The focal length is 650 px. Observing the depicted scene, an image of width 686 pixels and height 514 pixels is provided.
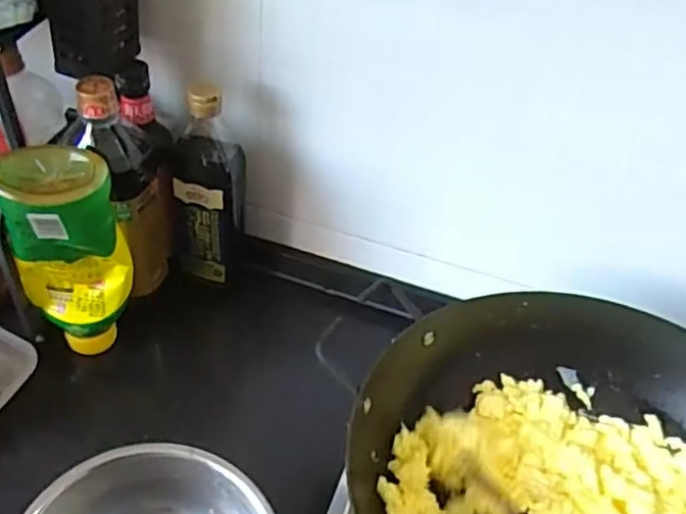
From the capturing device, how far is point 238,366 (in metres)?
0.787

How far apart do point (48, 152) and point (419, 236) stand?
381 millimetres

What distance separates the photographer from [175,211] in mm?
696

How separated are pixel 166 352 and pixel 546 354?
423 mm

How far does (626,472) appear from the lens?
522 millimetres

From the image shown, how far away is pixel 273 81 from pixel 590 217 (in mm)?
331

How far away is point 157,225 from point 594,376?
0.431 meters

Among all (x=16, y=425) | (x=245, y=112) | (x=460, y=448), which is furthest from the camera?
(x=245, y=112)

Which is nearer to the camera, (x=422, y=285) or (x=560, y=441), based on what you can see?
(x=560, y=441)

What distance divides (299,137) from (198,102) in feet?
0.409

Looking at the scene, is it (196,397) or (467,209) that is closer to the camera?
(467,209)

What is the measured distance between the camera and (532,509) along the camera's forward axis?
1.671ft

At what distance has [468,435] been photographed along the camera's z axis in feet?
1.665

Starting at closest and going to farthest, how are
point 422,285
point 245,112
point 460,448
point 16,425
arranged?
1. point 460,448
2. point 16,425
3. point 245,112
4. point 422,285

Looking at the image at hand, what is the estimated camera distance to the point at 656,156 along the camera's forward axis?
24.44 inches

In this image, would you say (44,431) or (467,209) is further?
(467,209)

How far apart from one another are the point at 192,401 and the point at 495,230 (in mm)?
400

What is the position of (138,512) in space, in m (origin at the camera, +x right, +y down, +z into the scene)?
(-0.167, 0.209, 0.505)

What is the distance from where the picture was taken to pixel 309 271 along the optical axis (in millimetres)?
763

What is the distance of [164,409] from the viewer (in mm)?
759

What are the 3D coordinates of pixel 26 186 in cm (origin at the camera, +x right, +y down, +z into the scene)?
(-26.2, -5.9, 52.2)

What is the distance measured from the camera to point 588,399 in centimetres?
57.5

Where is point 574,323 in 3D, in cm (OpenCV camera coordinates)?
(19.3, 5.8, 57.4)
